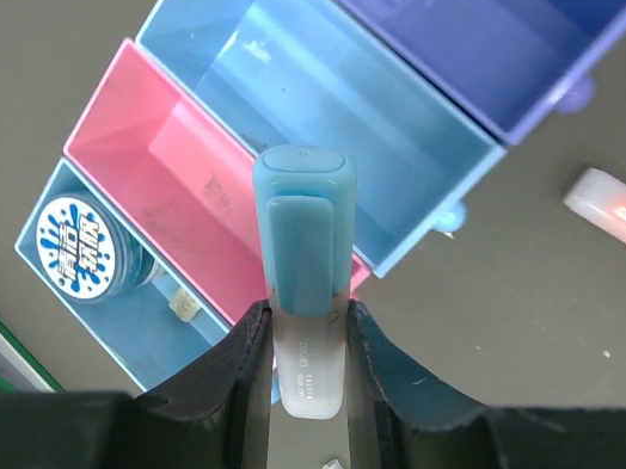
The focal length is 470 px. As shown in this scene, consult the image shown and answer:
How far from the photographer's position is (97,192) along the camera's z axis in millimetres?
242

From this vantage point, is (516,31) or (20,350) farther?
(20,350)

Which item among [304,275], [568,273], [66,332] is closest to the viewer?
[304,275]

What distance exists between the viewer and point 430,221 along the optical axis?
0.19m

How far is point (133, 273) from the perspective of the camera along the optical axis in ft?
0.84

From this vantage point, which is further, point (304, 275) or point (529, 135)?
point (529, 135)

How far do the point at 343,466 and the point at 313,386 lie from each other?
0.602 feet

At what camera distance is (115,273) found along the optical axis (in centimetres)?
24.6

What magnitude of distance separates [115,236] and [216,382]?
183mm

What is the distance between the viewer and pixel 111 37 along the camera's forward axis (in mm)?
313

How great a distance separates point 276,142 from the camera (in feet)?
0.91

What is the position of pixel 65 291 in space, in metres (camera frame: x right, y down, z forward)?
(-0.141, 0.033, 0.261)

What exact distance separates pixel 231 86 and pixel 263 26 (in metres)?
0.04

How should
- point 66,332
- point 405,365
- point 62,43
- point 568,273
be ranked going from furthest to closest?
point 66,332 → point 62,43 → point 568,273 → point 405,365

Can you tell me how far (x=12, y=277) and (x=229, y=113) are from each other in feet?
0.80

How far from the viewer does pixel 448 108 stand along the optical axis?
0.616 ft

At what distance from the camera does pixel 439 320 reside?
10.78 inches

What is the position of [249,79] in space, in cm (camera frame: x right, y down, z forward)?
(-3.8, -9.3, 28.2)

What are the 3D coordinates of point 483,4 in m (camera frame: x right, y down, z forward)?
(0.086, -0.116, 0.239)

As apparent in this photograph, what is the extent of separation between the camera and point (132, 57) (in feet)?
0.79

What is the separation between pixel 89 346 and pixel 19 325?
7.4 cm

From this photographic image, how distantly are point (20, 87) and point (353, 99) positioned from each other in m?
0.25

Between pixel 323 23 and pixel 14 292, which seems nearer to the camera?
pixel 323 23
